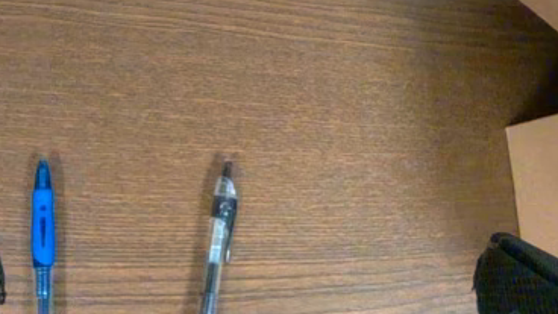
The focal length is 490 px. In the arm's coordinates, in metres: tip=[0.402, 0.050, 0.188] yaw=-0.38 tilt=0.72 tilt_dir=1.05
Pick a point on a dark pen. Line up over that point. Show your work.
Dark pen: at (226, 199)
Spot straight below the gripper: (202, 233)
Error right in the picture ≈ 0.013 m
Error up in the picture ≈ 0.019 m
Picture right, in the arm's axes = (cos(yaw), sin(yaw)) = (cos(-0.38), sin(-0.38)) = (0.929, -0.371)
Picture up, in the arm's axes = (-sin(yaw), cos(yaw)) = (0.371, 0.929)
Move = error right × picture right + error up × picture up = 0.013 × (0.929, -0.371) + 0.019 × (0.371, 0.929) = (0.019, 0.013) m
New position = tip + move = (0.402, 0.050) + (0.019, 0.013) = (0.421, 0.063) m
Length of the move = √(0.019² + 0.013²) = 0.023 m
Already lined up (within 0.02 m)? 0.023 ≥ 0.02, so no
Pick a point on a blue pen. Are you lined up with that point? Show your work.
Blue pen: at (44, 225)
Spot straight below the gripper: (202, 233)
Error right in the picture ≈ -0.086 m
Error up in the picture ≈ 0.003 m
Picture right, in the arm's axes = (cos(yaw), sin(yaw)) = (cos(-0.38), sin(-0.38)) = (0.929, -0.371)
Picture up, in the arm's axes = (-sin(yaw), cos(yaw)) = (0.371, 0.929)
Move = error right × picture right + error up × picture up = -0.086 × (0.929, -0.371) + 0.003 × (0.371, 0.929) = (-0.079, 0.035) m
New position = tip + move = (0.402, 0.050) + (-0.079, 0.035) = (0.323, 0.085) m
Length of the move = √((-0.079)² + 0.035²) = 0.086 m
Lined up (within 0.02 m)? 0.086 ≥ 0.02, so no
